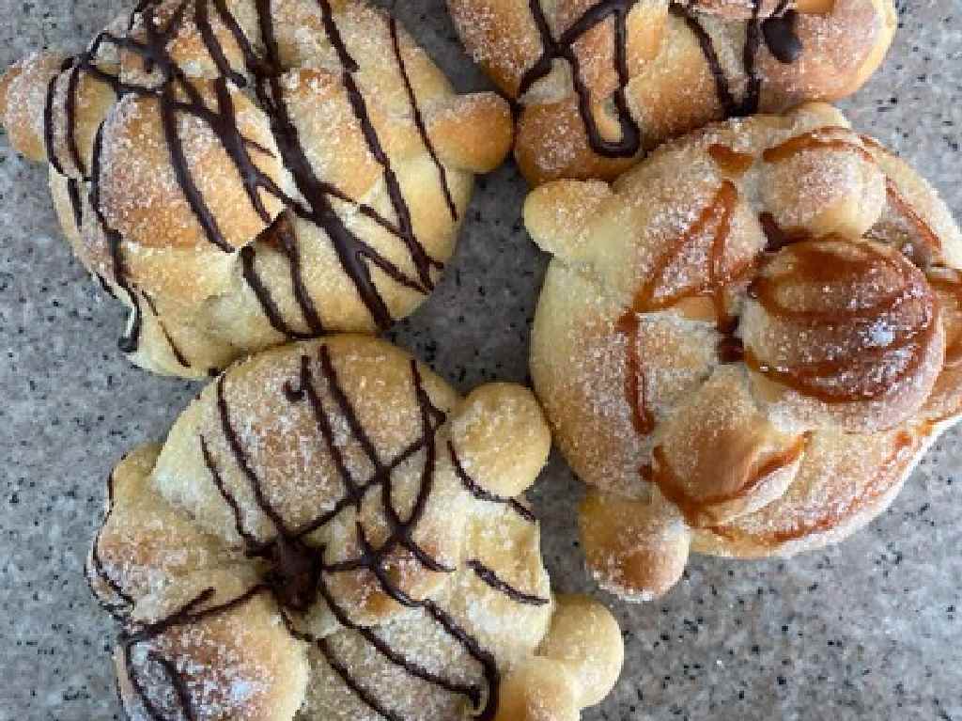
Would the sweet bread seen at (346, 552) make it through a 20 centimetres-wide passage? Yes
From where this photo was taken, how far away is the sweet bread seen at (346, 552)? From where the picture was taken, the sweet bread seen at (346, 552) is about 38.2 centimetres away.
